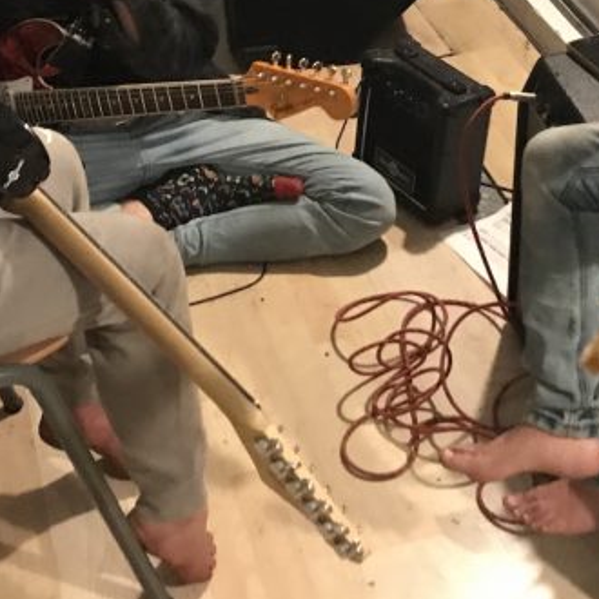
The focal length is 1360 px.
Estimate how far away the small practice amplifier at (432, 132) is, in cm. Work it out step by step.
Endpoints: (422, 46), (422, 221)
Actual size ≈ 27.6 cm
Size in the image = 221 - 46 = 175 px
Distance = focal length * actual size / size in the image = 1360 * 27.6 / 175 = 214.5 cm
